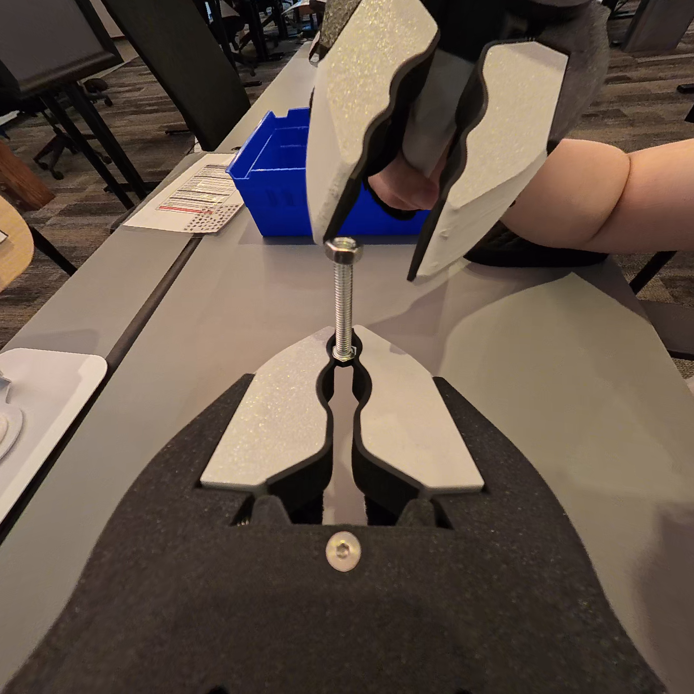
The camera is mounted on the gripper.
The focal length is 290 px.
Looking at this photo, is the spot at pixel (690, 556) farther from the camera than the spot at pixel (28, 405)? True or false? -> False
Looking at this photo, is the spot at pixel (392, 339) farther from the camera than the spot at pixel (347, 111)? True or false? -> True
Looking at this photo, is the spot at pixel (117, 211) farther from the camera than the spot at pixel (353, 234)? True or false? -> True
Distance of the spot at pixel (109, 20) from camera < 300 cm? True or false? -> False
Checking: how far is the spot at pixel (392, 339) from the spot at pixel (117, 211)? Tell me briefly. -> ~257.9 cm
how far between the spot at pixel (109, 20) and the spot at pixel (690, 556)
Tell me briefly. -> Best guess: 709.4 cm.
